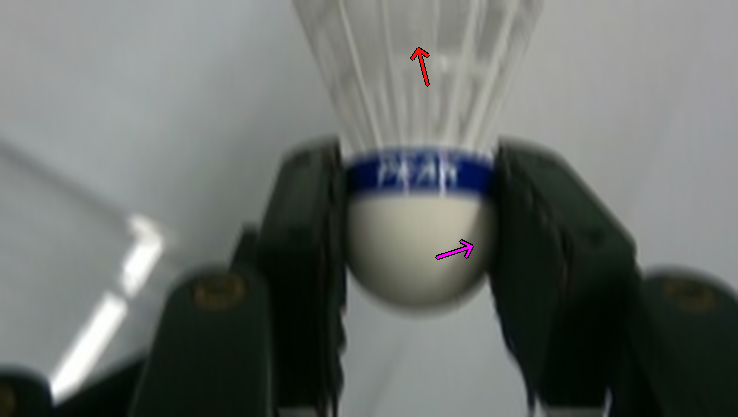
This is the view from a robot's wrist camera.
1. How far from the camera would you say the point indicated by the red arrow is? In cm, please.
8.9 centimetres
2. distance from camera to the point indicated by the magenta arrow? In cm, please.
9.3 centimetres
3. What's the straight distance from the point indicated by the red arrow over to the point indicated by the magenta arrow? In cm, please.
3.0 centimetres
